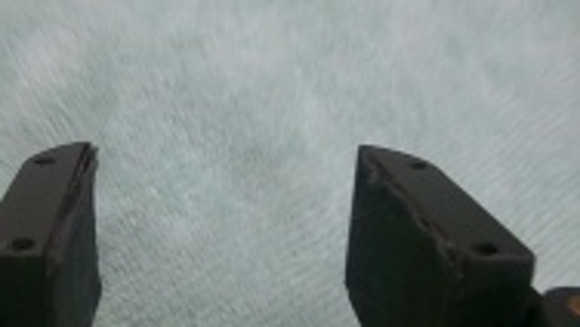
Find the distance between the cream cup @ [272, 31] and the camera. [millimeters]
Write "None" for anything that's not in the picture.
None
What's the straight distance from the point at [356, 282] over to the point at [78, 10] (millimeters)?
That's roughly 88 millimetres.
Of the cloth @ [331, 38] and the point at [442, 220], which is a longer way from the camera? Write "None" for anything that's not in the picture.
The cloth @ [331, 38] lies farther out.
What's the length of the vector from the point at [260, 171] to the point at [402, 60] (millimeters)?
About 54 millimetres apart.
